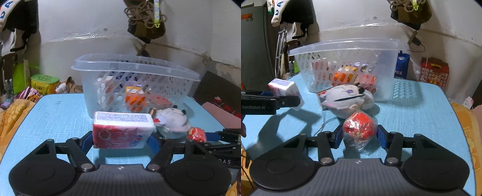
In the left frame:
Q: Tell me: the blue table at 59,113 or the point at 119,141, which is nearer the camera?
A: The point at 119,141
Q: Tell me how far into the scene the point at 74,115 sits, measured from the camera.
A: Approximately 248 mm
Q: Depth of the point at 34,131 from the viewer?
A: Approximately 181 mm
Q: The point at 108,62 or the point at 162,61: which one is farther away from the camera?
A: The point at 162,61
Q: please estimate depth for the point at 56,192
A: Approximately 31 mm
